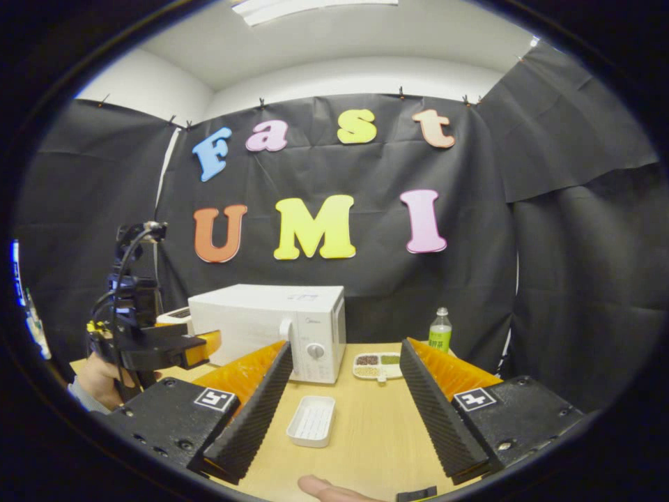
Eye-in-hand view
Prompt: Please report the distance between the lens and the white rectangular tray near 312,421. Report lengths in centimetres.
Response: approx. 31.8 centimetres

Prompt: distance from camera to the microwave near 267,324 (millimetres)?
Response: approx. 510 millimetres

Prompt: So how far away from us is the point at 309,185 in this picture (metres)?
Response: approx. 0.978 metres

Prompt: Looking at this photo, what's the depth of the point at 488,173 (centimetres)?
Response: approx. 84.0 centimetres

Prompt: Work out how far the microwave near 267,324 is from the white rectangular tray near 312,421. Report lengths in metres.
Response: approx. 0.288 metres

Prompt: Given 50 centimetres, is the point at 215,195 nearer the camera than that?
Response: no

